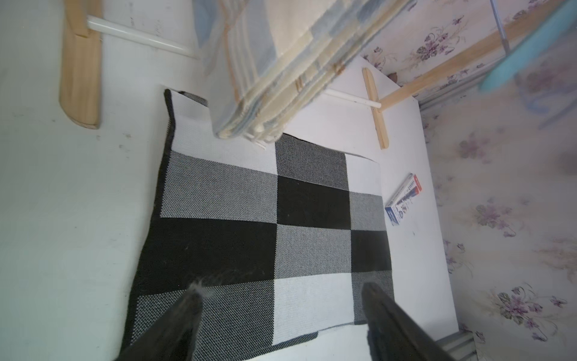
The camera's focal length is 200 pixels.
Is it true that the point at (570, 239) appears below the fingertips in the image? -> no
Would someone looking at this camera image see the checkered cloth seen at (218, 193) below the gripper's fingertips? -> no
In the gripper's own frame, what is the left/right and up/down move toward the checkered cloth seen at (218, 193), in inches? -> left: 3.5 inches, then down: 2.0 inches
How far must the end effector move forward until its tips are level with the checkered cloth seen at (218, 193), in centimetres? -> 17.1 centimetres
